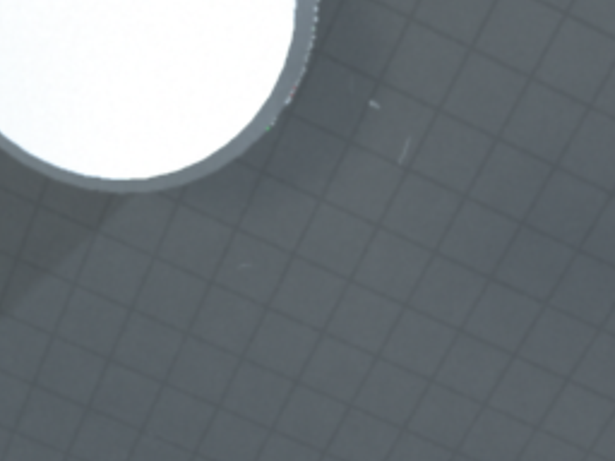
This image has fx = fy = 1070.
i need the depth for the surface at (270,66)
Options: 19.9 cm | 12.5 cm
19.9 cm
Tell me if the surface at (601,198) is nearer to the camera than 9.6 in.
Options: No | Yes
No
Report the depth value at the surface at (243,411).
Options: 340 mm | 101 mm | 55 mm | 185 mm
340 mm
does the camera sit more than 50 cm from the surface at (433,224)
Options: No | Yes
No
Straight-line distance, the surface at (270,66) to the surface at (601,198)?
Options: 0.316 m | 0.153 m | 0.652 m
0.153 m
